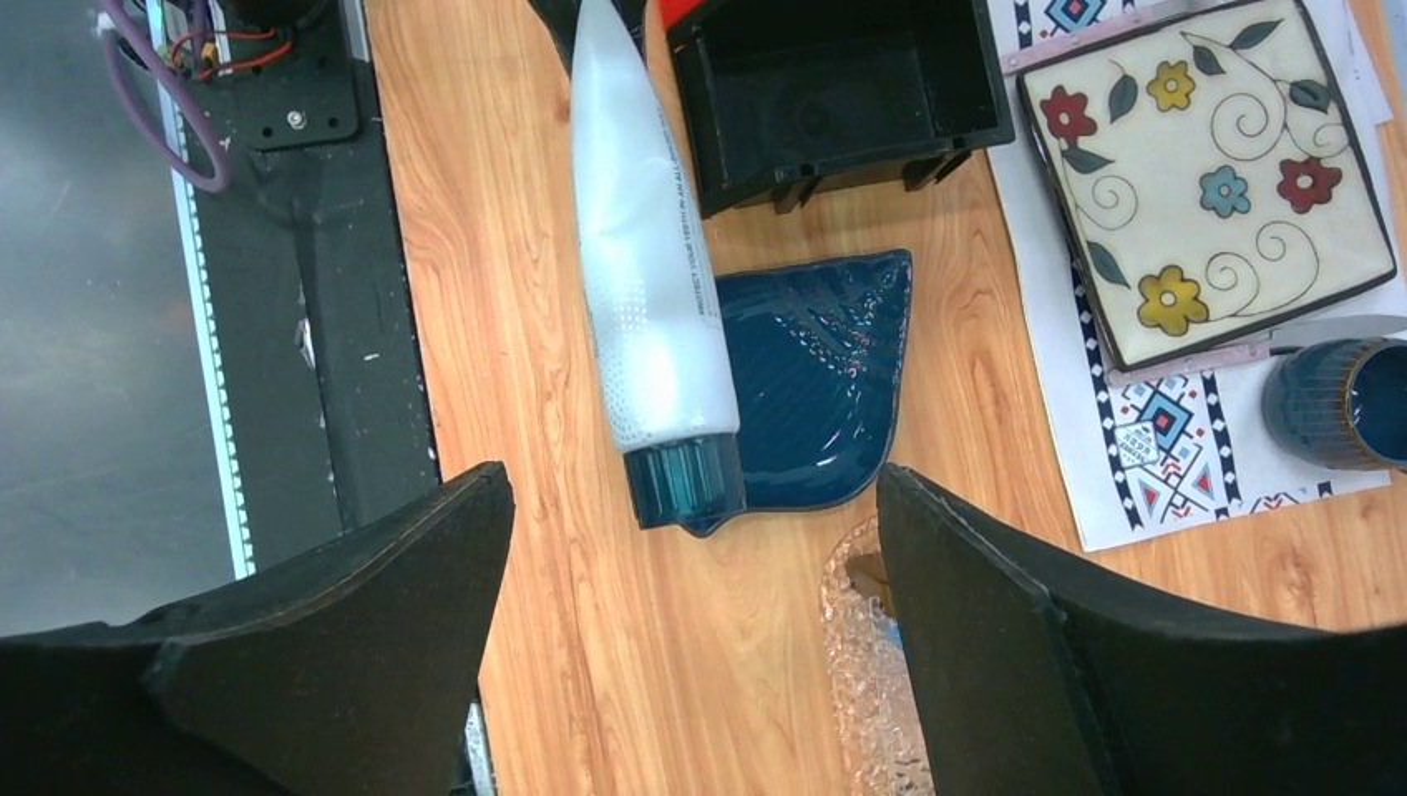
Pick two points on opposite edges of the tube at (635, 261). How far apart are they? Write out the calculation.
Physical size ≈ 2.9 cm
Opposite edges: (583, 271), (704, 248)
Size in pixels = √((704 − 583)² + (271 − 248)²) = 123 px
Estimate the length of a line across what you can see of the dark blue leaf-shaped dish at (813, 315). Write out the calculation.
Physical size ≈ 14.7 cm
Opposite edges: (813, 263), (846, 500)
Size in pixels = √((846 − 813)² + (500 − 263)²) = 239 px
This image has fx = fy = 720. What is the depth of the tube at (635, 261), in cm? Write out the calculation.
Distance = focal length × physical size ÷ size in pixels = 720 × 2.9 ÷ 123 = 17.0 cm
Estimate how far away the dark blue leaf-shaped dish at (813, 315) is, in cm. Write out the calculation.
Distance = focal length × physical size ÷ size in pixels = 720 × 14.7 ÷ 239 = 44.3 cm
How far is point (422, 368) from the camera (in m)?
0.451
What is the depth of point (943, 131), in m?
0.466
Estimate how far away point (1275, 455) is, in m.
0.484
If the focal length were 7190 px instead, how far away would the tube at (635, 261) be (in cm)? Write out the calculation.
Distance = focal length × physical size ÷ size in pixels = 7190 × 2.9 ÷ 123 = 169.5 cm
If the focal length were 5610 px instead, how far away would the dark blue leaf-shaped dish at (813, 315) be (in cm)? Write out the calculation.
Distance = focal length × physical size ÷ size in pixels = 5610 × 14.7 ÷ 239 = 345.1 cm
